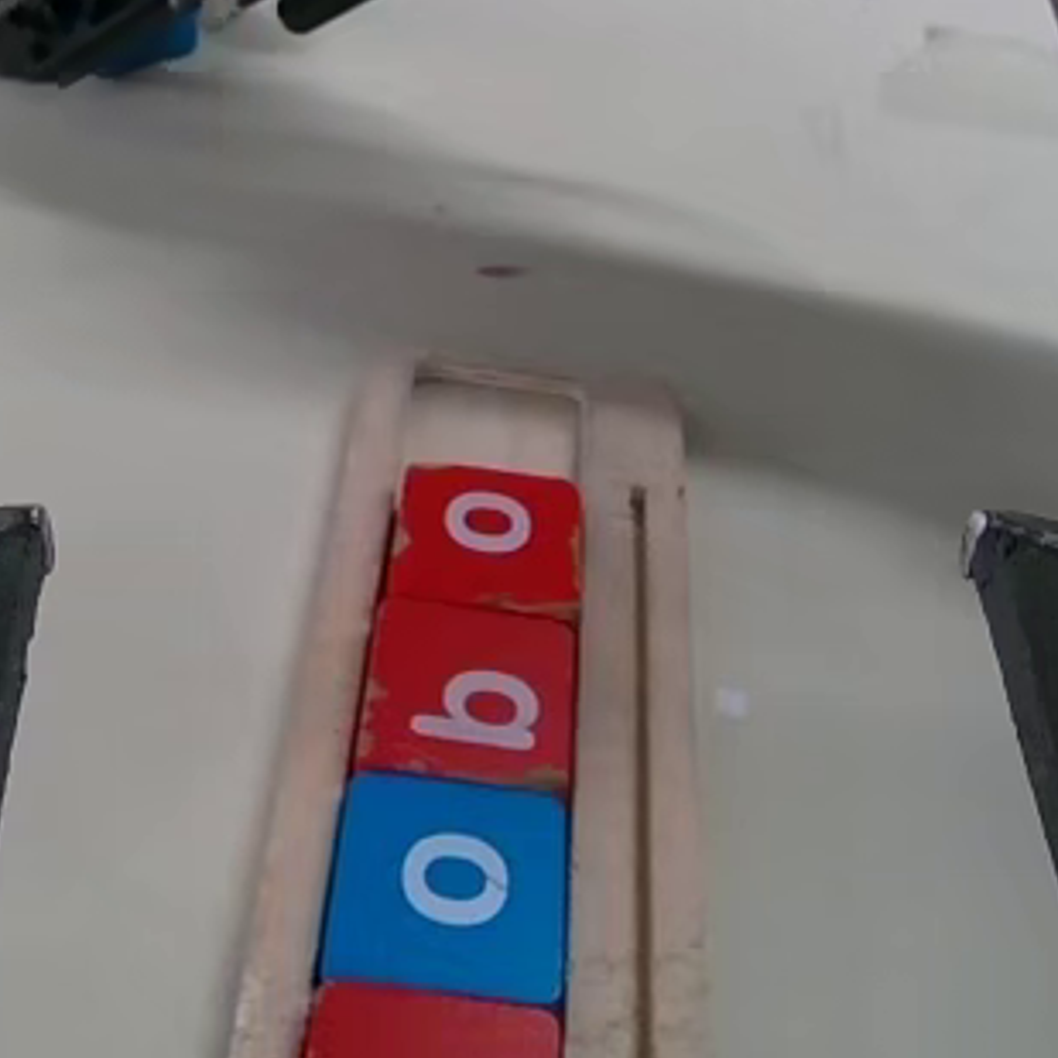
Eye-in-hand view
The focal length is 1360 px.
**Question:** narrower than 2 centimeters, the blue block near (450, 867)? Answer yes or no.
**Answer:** no

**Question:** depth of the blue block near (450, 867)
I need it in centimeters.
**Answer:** 18.1

